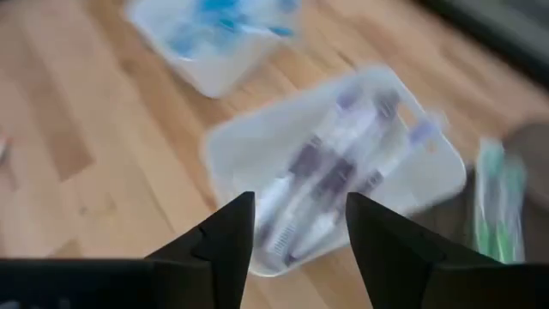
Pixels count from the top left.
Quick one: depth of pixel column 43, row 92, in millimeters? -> 400
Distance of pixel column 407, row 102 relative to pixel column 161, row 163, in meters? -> 0.280
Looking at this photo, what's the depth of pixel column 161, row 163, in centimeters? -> 33.9
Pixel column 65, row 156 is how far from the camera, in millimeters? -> 354
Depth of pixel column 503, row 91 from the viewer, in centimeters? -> 34.3
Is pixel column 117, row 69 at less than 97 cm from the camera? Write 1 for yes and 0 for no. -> 1
